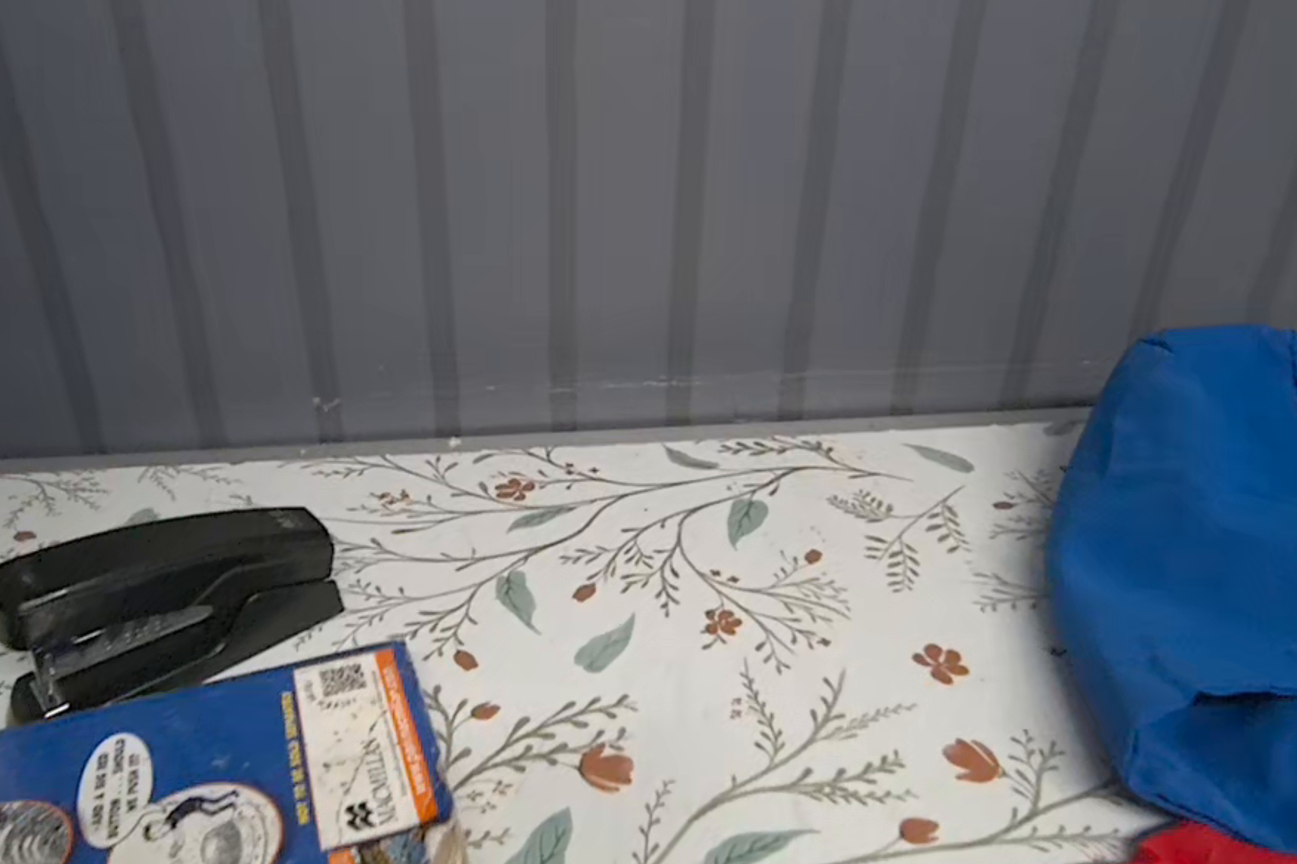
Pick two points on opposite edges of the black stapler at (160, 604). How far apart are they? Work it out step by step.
True span ≈ 9.9 cm
Endpoints: (2, 640), (334, 565)
Apparent span = sqrt((334 - 2)^2 + (640 - 565)^2) = 340 px
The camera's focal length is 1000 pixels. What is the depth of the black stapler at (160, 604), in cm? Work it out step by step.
Distance = focal length * true span / apparent span = 1000 * 9.9 / 340 = 29.1 cm
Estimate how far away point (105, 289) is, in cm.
44.3
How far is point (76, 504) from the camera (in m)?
0.405
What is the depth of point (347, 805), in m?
0.242
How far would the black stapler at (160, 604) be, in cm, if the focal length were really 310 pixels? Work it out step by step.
Distance = focal length * true span / apparent span = 310 * 9.9 / 340 = 9.0 cm
